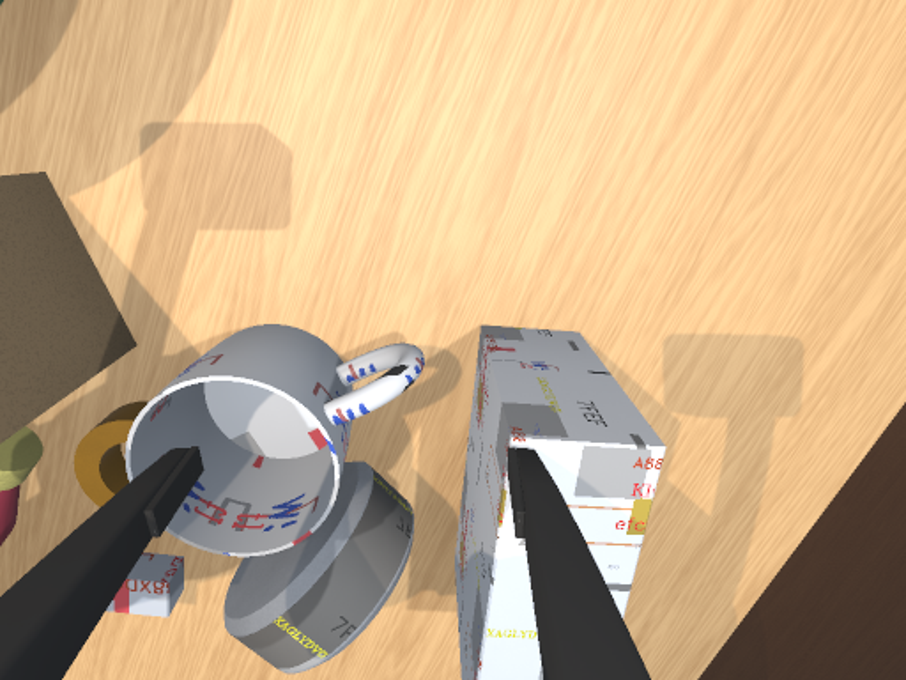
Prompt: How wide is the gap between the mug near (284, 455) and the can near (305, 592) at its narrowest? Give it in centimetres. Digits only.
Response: 0.4

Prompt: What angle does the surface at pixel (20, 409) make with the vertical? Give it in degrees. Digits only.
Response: 0

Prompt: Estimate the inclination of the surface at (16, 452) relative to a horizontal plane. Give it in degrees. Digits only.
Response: 90

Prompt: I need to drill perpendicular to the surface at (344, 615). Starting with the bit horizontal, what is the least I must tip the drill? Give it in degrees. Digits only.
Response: 67

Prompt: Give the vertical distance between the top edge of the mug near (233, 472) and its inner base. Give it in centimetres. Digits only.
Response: 6.3

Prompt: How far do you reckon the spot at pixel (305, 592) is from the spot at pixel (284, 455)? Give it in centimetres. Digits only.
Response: 8.5

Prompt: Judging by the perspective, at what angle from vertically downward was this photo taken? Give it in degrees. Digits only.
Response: 20

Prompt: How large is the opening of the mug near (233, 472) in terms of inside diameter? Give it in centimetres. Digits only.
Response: 7.3

